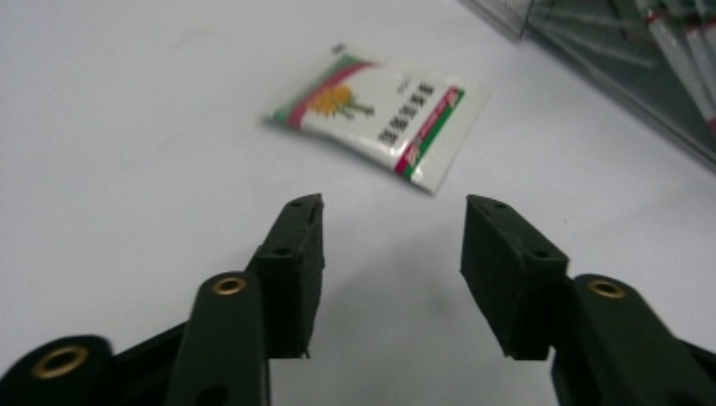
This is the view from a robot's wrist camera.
Question: Let me check the distance from the spot at pixel [189, 192] to the spot at pixel [500, 234].
(A) 0.027m (B) 0.056m (C) 0.116m
Answer: C

Question: is the spot at pixel [500, 234] closer than 0.2m to the camera
(A) No (B) Yes
Answer: B

Question: Where along the depth axis is the spot at pixel [647, 276], counting from the camera?
(A) 0.054m (B) 0.118m
Answer: B

Question: How far does the camera sit from the spot at pixel [544, 271]?
(A) 0.067m (B) 0.143m (C) 0.302m (D) 0.032m
Answer: A

Question: How far away from the viewer does the spot at pixel [583, 49] sit?
(A) 0.374m (B) 0.173m
Answer: B

